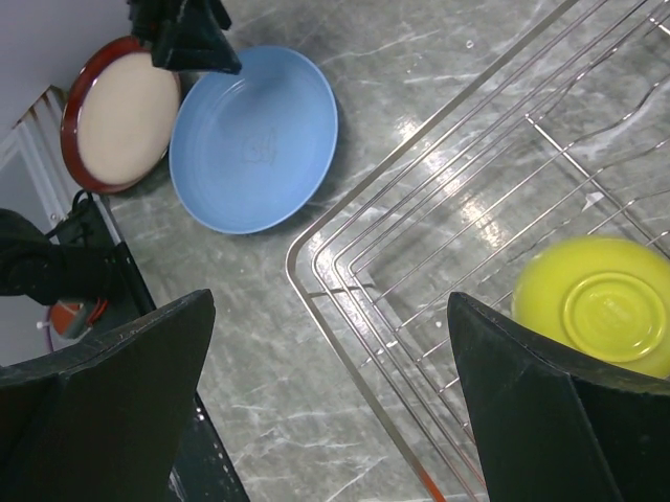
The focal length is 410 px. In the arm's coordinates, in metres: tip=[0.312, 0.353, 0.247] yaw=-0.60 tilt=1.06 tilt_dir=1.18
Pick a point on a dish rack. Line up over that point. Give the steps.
Dish rack: pixel (419, 231)
Where the gripper would land: (432, 306)
Error right in the picture ≈ -0.011 m
Error up in the picture ≈ 0.068 m
Picture right, in the arm's axes = (cos(yaw), sin(yaw)) = (cos(-0.60), sin(-0.60)) = (0.825, -0.565)
Picture up, in the arm's axes = (-sin(yaw), cos(yaw)) = (0.565, 0.825)
Move = error right × picture right + error up × picture up = -0.011 × (0.825, -0.565) + 0.068 × (0.565, 0.825) = (0.029, 0.062) m
Target = tip + move = (0.312, 0.353) + (0.029, 0.062) = (0.341, 0.415) m
Distance to move = √(0.029² + 0.062²) = 0.068 m
Already lined up (within 0.02 m)? 0.068 ≥ 0.02, so no
